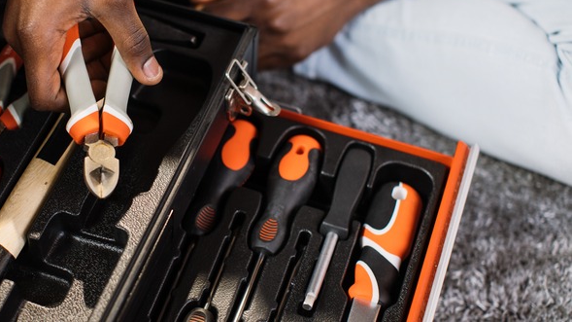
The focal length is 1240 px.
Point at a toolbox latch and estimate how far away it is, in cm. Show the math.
Position in the image: (246, 93)
Endpoints: (227, 67), (270, 116)
Apparent size = √((270 - 227)² + (116 - 67)²) = 65 px
Physical size ≈ 5.3 cm
Depth = focal length × physical size / apparent size = 1240 × 5.3 / 65 = 101.1 cm
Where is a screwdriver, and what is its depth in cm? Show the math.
Position in the image: (339, 214)
Endpoints: (306, 309), (360, 148)
Apparent size = √((360 - 306)² + (309 - 148)²) = 170 px
Physical size ≈ 14.0 cm
Depth = focal length × physical size / apparent size = 1240 × 14.0 / 170 = 102.1 cm
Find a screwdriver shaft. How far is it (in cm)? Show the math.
Position in the image: (320, 269)
Endpoints: (306, 309), (334, 232)
Apparent size = √((334 - 306)² + (309 - 232)²) = 82 px
Physical size ≈ 6.5 cm
Depth = focal length × physical size / apparent size = 1240 × 6.5 / 82 = 98.3 cm
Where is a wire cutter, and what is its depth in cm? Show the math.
Position in the image: (96, 115)
Endpoints: (75, 25), (108, 195)
Apparent size = √((108 - 75)² + (195 - 25)²) = 173 px
Physical size ≈ 13.1 cm
Depth = focal length × physical size / apparent size = 1240 × 13.1 / 173 = 93.9 cm
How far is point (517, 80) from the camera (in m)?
1.157
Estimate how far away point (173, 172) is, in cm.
95.2
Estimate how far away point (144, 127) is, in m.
1.039
